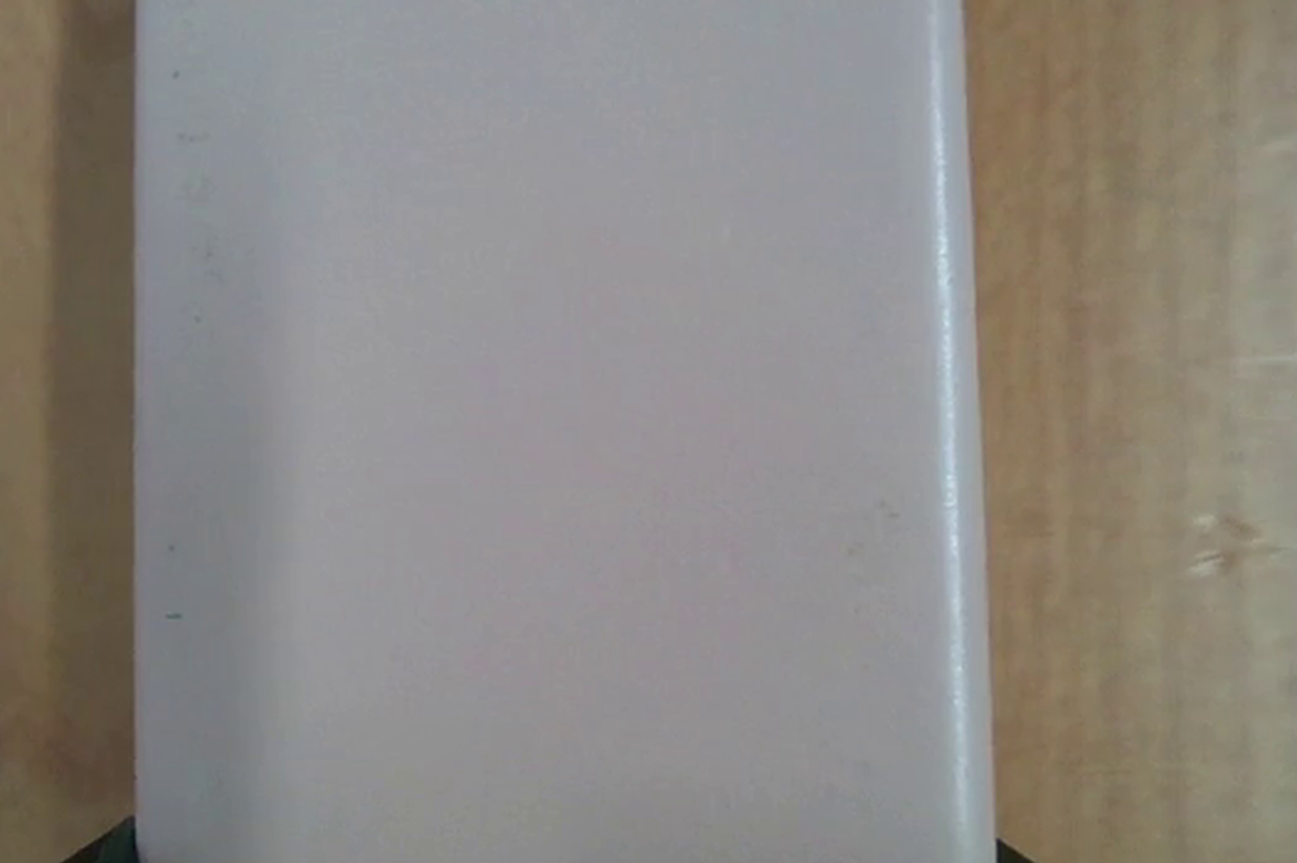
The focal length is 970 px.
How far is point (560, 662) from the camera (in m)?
0.08
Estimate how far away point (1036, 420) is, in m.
0.10
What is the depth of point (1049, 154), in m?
0.10
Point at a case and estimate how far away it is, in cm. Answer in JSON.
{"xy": [556, 425], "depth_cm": 7.8}
